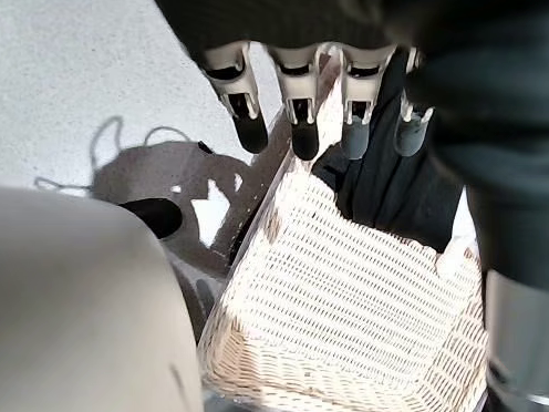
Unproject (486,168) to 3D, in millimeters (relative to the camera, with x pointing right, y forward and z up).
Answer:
(37, 59, 7)

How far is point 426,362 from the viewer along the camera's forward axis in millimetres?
417

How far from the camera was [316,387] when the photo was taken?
35.4 cm

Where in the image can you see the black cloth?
[393,189]

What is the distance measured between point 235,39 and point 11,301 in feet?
0.44

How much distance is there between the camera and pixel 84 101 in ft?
1.99

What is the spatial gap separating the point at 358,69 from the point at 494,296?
11.1cm

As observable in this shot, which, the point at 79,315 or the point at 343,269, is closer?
the point at 79,315

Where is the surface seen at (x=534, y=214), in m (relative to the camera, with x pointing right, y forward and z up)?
(0.046, 0.057, -0.001)

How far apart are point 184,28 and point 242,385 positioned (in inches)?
11.88

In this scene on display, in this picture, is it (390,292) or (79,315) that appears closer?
(79,315)

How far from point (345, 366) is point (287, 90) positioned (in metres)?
0.34

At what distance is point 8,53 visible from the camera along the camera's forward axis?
591 millimetres

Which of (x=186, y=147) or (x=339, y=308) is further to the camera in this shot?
(x=186, y=147)

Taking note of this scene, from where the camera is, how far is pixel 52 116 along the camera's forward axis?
1.966ft

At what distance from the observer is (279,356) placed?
0.37m

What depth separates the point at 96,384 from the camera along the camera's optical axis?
0.486 ft

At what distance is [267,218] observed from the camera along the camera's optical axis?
35.4 centimetres

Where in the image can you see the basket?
[359, 296]
